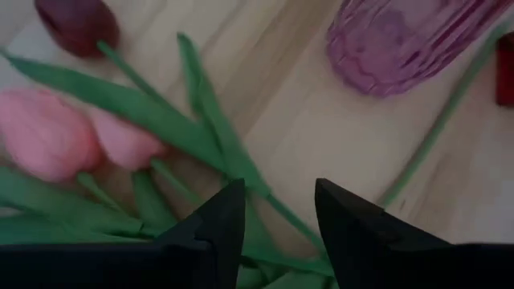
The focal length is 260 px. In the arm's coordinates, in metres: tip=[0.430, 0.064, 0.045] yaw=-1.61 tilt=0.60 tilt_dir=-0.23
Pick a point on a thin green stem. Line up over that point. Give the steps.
Thin green stem: pixel (273, 204)
Going straight down, the gripper lands at: (268, 197)
Error right in the picture ≈ 0.003 m
Error up in the picture ≈ -0.004 m
Picture right, in the arm's axes = (cos(yaw), sin(yaw)) = (cos(-1.61), sin(-1.61)) = (-0.039, -0.999)
Picture up, in the arm's axes = (-sin(yaw), cos(yaw)) = (0.999, -0.039)
Move = error right × picture right + error up × picture up = 0.003 × (-0.039, -0.999) + (-0.004) × (0.999, -0.039) = (-0.004, -0.003) m
New position = tip + move = (0.430, 0.064) + (-0.004, -0.003) = (0.426, 0.061) m
Distance to move = √((-0.004)² + (-0.003)²) = 0.005 m
Lined up before the move (within 0.02 m)? 0.005 < 0.02, so yes
